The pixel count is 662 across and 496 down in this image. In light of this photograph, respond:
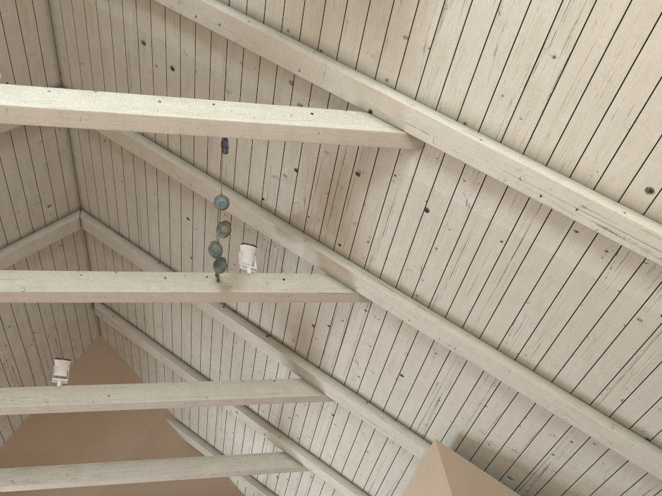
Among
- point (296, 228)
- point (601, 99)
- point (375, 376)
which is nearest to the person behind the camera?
point (601, 99)

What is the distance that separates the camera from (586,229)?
1519 mm

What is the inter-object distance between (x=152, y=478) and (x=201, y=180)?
139 cm

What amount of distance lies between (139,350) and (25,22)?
168 cm

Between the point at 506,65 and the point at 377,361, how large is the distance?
113 cm

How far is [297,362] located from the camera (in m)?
2.44

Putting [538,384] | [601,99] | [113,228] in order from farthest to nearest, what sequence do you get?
[113,228]
[538,384]
[601,99]

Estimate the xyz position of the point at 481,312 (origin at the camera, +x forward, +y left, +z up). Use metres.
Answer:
(1.83, -0.45, -0.19)

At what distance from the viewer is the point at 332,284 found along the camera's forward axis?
2.04 m

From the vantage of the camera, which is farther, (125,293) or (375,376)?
(375,376)

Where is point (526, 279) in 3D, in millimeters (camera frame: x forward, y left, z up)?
(1685, -532, -87)

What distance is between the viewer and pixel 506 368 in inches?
71.7

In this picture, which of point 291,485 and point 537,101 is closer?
point 537,101

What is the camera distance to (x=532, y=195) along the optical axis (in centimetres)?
152

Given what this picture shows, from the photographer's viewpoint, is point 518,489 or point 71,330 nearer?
point 518,489

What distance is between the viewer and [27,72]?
2332 mm

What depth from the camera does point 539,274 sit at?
165 cm

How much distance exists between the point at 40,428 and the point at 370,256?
7.77ft

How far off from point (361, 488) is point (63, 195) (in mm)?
1854

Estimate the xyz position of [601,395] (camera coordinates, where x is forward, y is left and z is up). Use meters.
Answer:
(1.72, -0.77, -0.42)

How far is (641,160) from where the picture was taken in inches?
54.2

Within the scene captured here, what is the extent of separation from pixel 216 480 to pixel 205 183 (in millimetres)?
2025

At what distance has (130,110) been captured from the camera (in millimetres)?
1488
